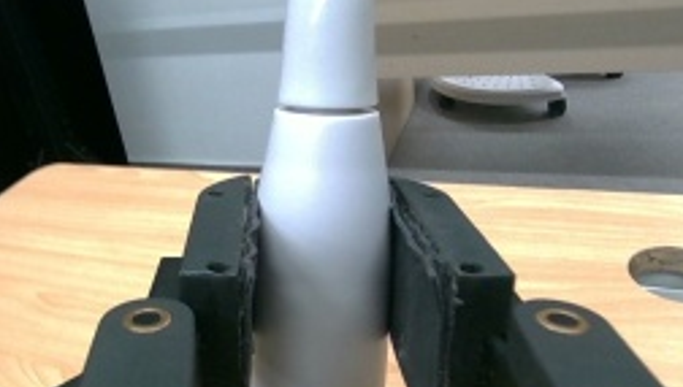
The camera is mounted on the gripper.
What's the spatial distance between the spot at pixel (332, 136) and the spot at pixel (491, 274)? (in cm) That's roughly 3.2cm.
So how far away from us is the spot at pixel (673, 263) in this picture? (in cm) I'd estimate 35.6cm.
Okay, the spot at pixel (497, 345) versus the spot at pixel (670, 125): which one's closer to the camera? The spot at pixel (497, 345) is nearer.
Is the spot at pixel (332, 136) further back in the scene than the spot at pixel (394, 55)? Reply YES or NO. NO
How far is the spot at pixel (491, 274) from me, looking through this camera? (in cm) Around 7.6cm.
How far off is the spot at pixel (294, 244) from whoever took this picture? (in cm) Roughly 9.3cm from the viewpoint.
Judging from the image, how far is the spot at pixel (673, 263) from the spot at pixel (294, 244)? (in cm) Close to 32.8cm.
